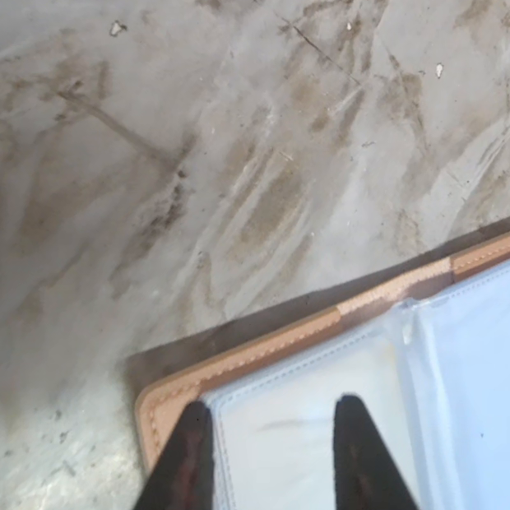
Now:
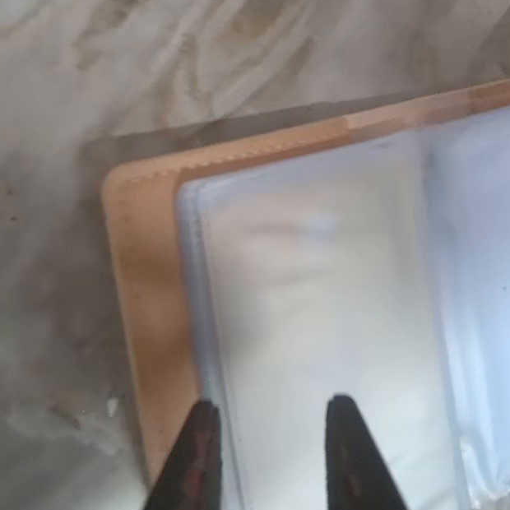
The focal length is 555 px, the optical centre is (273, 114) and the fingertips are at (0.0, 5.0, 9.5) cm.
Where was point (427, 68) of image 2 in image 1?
[411, 242]
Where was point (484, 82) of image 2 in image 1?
[462, 248]
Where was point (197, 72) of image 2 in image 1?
[211, 283]
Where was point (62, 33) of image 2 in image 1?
[98, 271]
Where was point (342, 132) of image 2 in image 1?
[335, 319]
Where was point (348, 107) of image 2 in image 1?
[341, 291]
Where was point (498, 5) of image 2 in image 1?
[475, 172]
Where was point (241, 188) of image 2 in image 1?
[250, 391]
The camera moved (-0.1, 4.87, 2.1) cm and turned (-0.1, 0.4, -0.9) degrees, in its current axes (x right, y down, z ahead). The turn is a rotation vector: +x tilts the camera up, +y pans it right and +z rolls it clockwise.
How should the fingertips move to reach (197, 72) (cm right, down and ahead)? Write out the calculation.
Same point in image 1: (211, 283)
Lens distortion: small
Corrected for the turn = (211, 283) rotated by (0.1, -0.4, 0.9) degrees = (204, 281)
Shift in y = 281 − 72 = 209 px
Pixels from centre = 281 − 114 = 167 px
Depth = (focal length × move down − pixels from centre × move ahead) / shift = (555 × 4.87 − 167 × 2.1) / 209 = (2702.85 − 350.7) / 209 = 2352.15 / 209 = 11.3 cm
Right of the camera = (x − centre x) × depth / focal length = (197 − 273) × 11.3 / 555 = -1.5 cm
Down from the camera = (y − centre y) × depth / focal length = (72 − 114) × 11.3 / 555 = -0.9 cm
From the fingertips = (right, down, depth) − fingertips = (-1.5, -0.9, 11.3) − (0.0, 5.0, 9.5) = (-1.5, -5.9, 1.8) cm
Between the fingers? no
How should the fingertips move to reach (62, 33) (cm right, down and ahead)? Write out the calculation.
Same point in image 1: (98, 271)
Lens distortion: small, but non-square pixels can throw off triangulation
Depth ≈ 10.9 cm
Right of the camera = (x − centre x) × depth / focal length = (62 − 273) × 10.9 / 555 = -4.1 cm
Down from the camera = (y − centre y) × depth / focal length = (33 − 114) × 10.9 / 555 = -1.6 cm
From the fingertips = (right, down, depth) − fingertips = (-4.1, -1.6, 10.9) − (0.0, 5.0, 9.5) = (-4.1, -6.6, 1.4) cm
Between the fingers? no
